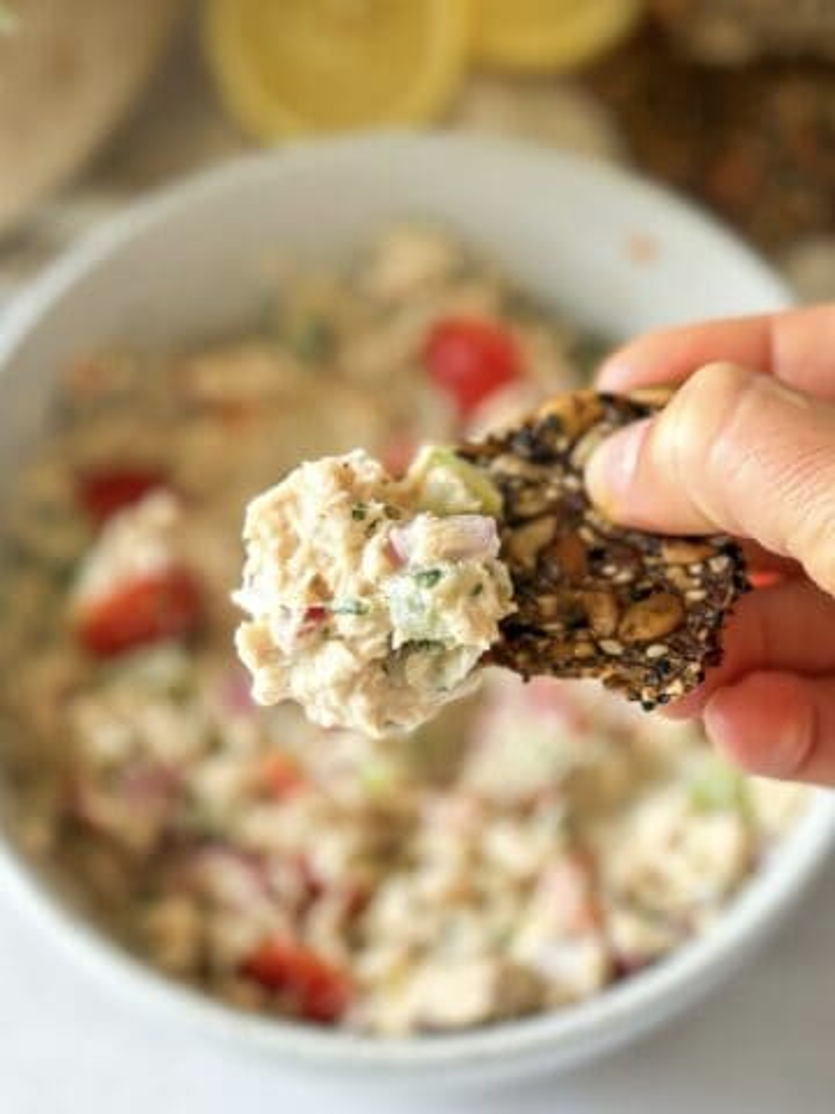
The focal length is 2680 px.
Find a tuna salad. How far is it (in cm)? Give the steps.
Location: (367, 595)
Opposite edges: (307, 463), (425, 718)
Size in the image = √((425 - 307)² + (718 - 463)²) = 281 px
Physical size ≈ 3.6 cm
Depth = focal length · physical size / size in the image = 2680 · 3.6 / 281 = 34.3 cm
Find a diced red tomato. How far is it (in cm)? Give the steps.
Location: (142, 613)
Opposite edges: (80, 637), (200, 590)
Size in the image = √((200 - 80)² + (637 - 590)²) = 129 px
Physical size ≈ 2.3 cm
Depth = focal length · physical size / size in the image = 2680 · 2.3 / 129 = 47.8 cm
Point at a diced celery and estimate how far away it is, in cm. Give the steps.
Location: (451, 483)
Opposite edges: (411, 467), (499, 509)
Size in the image = √((499 - 411)² + (509 - 467)²) = 98 px
Physical size ≈ 1.3 cm
Depth = focal length · physical size / size in the image = 2680 · 1.3 / 98 = 35.6 cm
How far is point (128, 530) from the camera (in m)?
0.487
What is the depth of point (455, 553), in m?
0.339
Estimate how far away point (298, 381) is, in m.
0.512
